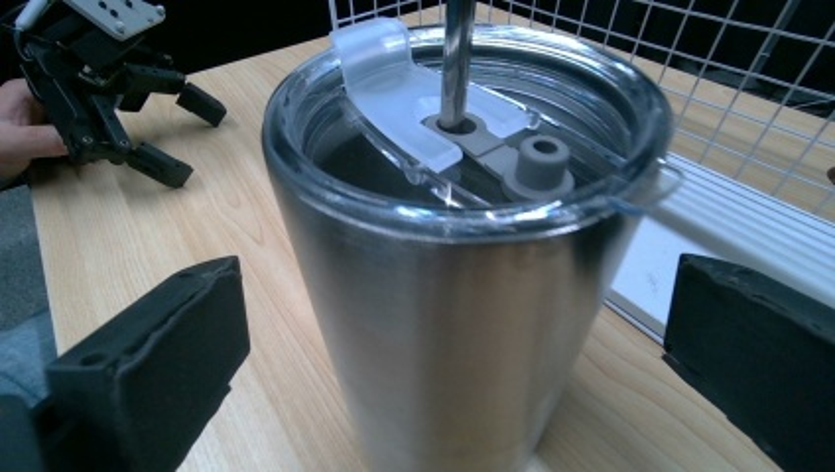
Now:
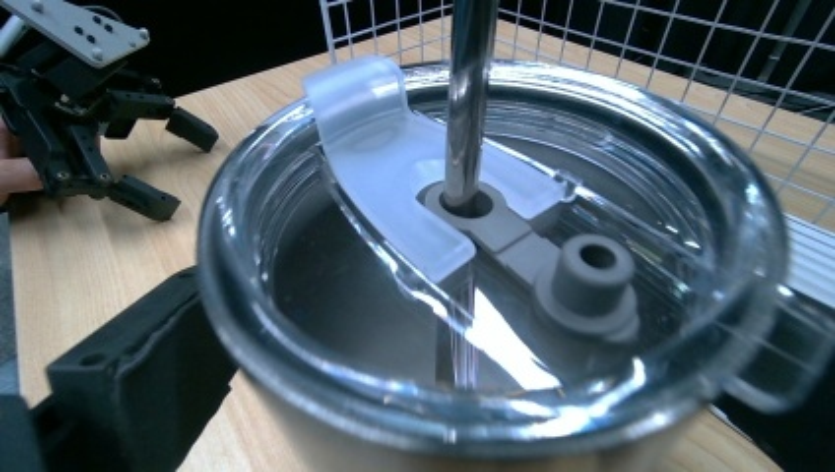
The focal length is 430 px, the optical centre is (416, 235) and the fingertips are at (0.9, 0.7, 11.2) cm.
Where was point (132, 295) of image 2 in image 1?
[151, 252]
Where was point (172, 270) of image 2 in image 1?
[186, 232]
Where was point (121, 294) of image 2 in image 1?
[140, 251]
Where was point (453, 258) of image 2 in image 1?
[446, 157]
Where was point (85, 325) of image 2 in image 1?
[109, 278]
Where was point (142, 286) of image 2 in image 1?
[160, 244]
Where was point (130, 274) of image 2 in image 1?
[148, 234]
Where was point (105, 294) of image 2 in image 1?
[125, 250]
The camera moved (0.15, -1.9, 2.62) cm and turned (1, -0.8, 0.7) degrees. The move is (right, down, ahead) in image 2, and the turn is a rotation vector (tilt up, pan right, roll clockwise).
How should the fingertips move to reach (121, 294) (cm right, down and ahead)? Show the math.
Match in image 1: (140, 251)
Lens distortion: small
Without the rotation = (140, 251) rotated by (-1, 0.8, -0.7) degrees = (148, 262)
Parallax in y = 262 - 294 = -32 px
Pixels from centre = 262 - 235 = 27 px
Depth = (focal length · move down - pixels from centre · move ahead) / parallax = (430 · (-1.9) - 27 · 2.62) / (-32) = (-817 - 70.74) / (-32) = -887.74 / (-32) = 27.7 cm
Right of the camera ≈ -19.2 cm
Down from the camera ≈ 3.8 cm
Offset = (right, down, depth) - fingertips = (-19.2, 3.8, 27.7) - (0.9, 0.7, 11.2) = (-20.1, 3.1, 16.5) cm
Would the fingertips close on that exact spot? no
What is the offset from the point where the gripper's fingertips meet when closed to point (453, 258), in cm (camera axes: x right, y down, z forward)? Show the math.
Match in image 1: (446, 157)
Lens distortion: small
Without the rotation = (446, 157) rotated by (-1, 0.8, -0.7) degrees = (451, 164)
Parallax in y = 164 - 258 = -94 px
Pixels from centre = 164 - 235 = -71 px
Depth = (focal length · move down - pixels from centre · move ahead) / parallax = (430 · (-1.9) - (-71) · 2.62) / (-94) = (-817 - (-186.02)) / (-94) = -630.98 / (-94) = 6.7 cm
Right of the camera = (x - centre x) · depth / focal length = (453 - 416) · 6.7 / 430 = 0.6 cm
Down from the camera = (y - centre y) · depth / focal length = (258 - 235) · 6.7 / 430 = 0.4 cm
Offset = (right, down, depth) - fingertips = (0.6, 0.4, 6.7) - (0.9, 0.7, 11.2) = (-0.3, -0.3, -4.5) cm
Would the fingertips close on that exact spot? maybe
